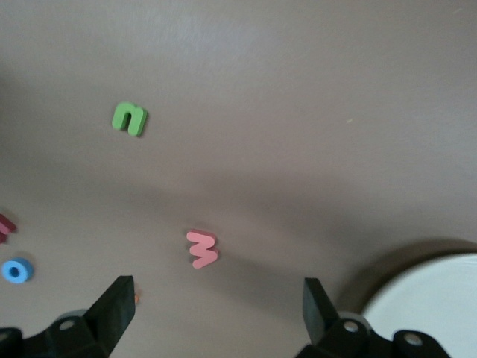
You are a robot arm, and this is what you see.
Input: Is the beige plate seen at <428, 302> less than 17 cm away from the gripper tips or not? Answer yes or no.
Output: No.
